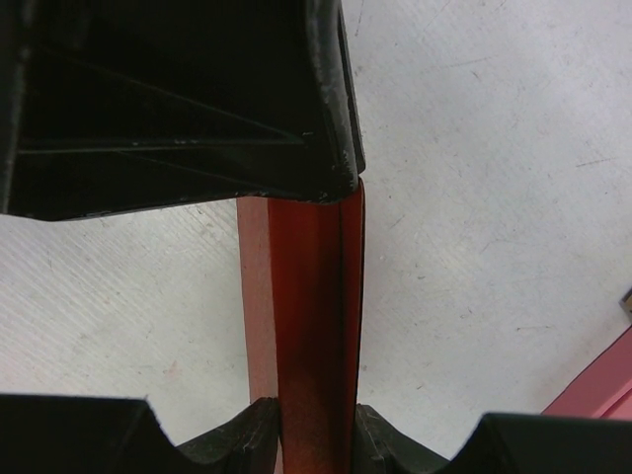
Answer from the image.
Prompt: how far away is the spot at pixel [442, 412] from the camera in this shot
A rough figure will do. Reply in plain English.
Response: In this image, the depth of the spot at pixel [442, 412] is roughly 25 cm.

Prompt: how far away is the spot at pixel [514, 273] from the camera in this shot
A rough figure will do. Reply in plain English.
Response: In this image, the depth of the spot at pixel [514, 273] is roughly 22 cm.

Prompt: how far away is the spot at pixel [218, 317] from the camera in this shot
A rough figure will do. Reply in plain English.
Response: In this image, the depth of the spot at pixel [218, 317] is roughly 22 cm.

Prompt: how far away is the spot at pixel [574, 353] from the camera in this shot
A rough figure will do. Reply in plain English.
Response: In this image, the depth of the spot at pixel [574, 353] is roughly 24 cm.

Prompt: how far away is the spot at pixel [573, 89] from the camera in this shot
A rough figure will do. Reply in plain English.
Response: In this image, the depth of the spot at pixel [573, 89] is roughly 20 cm.

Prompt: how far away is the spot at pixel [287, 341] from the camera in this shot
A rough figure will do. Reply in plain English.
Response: In this image, the depth of the spot at pixel [287, 341] is roughly 12 cm.

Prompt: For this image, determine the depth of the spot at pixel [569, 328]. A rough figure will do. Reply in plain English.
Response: The distance from the camera to the spot at pixel [569, 328] is 24 cm.

